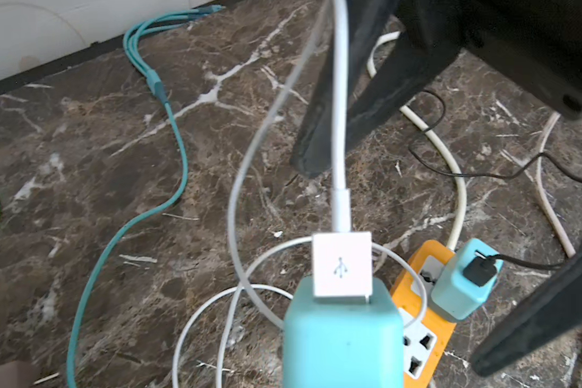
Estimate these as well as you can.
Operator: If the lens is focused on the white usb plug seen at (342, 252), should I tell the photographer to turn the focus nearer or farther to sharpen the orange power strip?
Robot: farther
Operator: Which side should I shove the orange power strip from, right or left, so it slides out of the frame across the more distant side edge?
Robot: right
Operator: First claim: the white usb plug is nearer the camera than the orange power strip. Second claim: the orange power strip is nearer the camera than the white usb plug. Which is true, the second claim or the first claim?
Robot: the first claim
